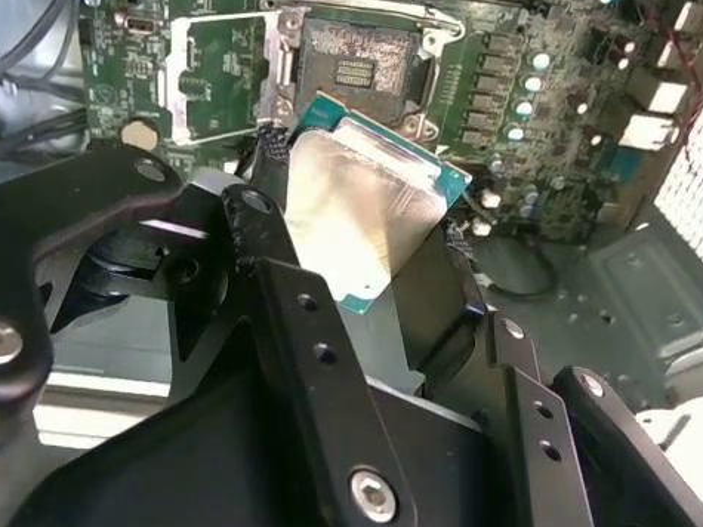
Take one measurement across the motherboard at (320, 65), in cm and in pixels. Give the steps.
Physical span ~ 30.4 cm
Edge pixels: (85, 65), (684, 65)
Span in pixels = 684 - 85 = 599 px
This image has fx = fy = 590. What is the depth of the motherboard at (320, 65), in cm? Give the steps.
Distance = focal length * physical span / span in pixels = 590 * 30.4 / 599 = 29.9 cm
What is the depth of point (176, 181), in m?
0.105
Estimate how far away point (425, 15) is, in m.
0.288
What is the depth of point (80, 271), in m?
0.099
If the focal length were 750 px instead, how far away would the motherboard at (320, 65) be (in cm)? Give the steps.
Distance = focal length * physical span / span in pixels = 750 * 30.4 / 599 = 38.1 cm
